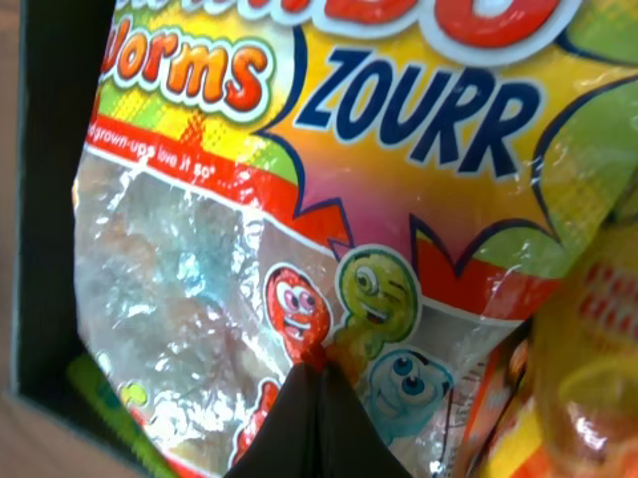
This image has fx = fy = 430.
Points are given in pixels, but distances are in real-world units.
How far off is pixel (231, 260) from pixel (12, 51)?
=> 21.9 centimeters
Distance from camera to pixel (12, 51) minus distance to pixel (231, 260): what is it?
=> 12.8 centimeters
Need depth of pixel (223, 325) from the camera.
=> 9.9 centimeters
Work out how far pixel (223, 325) is from pixel (79, 209).
=> 5.4 centimeters
Give me the direct distance from pixel (197, 376) to pixel (3, 396).
=> 25.6 centimeters
please estimate depth for pixel (79, 209)
=> 11.5 centimeters
Less than 5 centimeters from the camera: is that where pixel (197, 376) is? (yes/no)
=> No
